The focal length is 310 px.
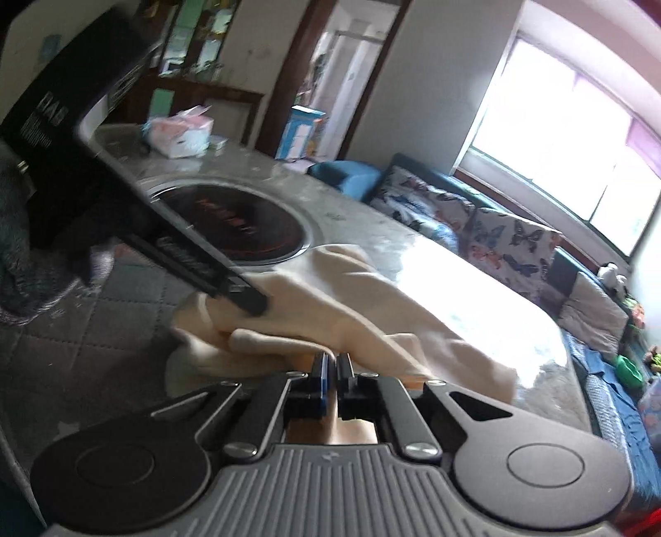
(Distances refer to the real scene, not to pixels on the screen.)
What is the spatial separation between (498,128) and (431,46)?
40.48 inches

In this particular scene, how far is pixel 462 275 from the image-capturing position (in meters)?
0.53

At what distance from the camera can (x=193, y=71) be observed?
6.785ft

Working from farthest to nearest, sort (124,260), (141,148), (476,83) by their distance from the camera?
(476,83)
(141,148)
(124,260)

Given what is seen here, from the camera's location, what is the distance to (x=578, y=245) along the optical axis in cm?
209.1

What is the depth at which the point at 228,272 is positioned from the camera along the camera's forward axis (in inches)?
6.14

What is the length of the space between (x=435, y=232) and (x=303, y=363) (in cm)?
166.3

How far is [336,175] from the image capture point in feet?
4.74

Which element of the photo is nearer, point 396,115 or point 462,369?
point 462,369

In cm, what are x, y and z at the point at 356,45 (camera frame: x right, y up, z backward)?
(35.2, 336.9, -329.4)

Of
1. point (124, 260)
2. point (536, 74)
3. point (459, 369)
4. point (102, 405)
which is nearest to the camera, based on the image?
point (102, 405)

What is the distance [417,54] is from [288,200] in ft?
6.59

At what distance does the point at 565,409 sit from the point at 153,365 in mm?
467

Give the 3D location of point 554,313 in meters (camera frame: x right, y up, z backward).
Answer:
(1.464, -0.176, -1.623)

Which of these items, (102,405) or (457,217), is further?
(457,217)

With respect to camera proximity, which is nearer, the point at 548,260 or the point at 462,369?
the point at 462,369

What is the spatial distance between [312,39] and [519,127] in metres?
1.96

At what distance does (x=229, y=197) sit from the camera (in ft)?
1.48

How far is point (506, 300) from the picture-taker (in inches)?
20.47

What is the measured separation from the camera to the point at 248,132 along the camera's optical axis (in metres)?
2.41

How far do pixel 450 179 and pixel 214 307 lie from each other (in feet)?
6.68

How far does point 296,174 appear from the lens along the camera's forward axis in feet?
2.20

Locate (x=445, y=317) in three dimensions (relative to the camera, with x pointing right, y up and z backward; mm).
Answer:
(147, -40, -379)
